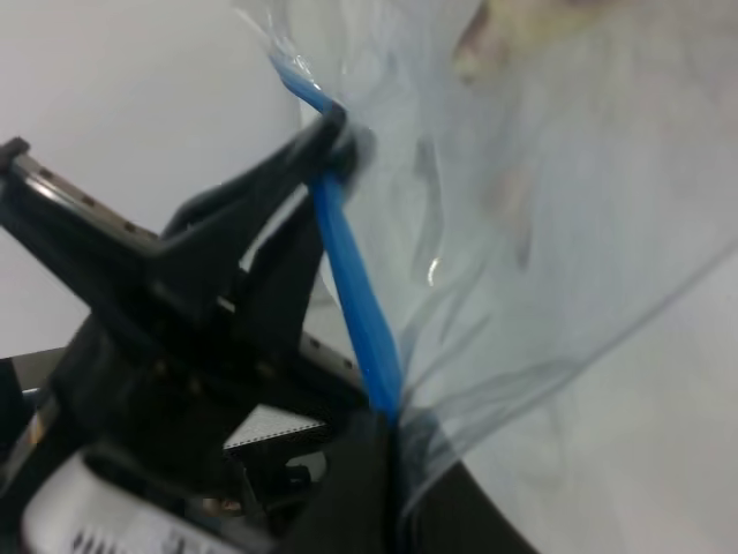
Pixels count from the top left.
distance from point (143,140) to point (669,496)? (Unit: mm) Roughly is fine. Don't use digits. five hundred ninety-three millimetres
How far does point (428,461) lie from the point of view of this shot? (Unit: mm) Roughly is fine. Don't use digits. ninety-six millimetres
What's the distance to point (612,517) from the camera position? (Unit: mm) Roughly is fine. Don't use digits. two hundred eighty-two millimetres
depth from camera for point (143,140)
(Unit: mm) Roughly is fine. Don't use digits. six hundred ninety-one millimetres
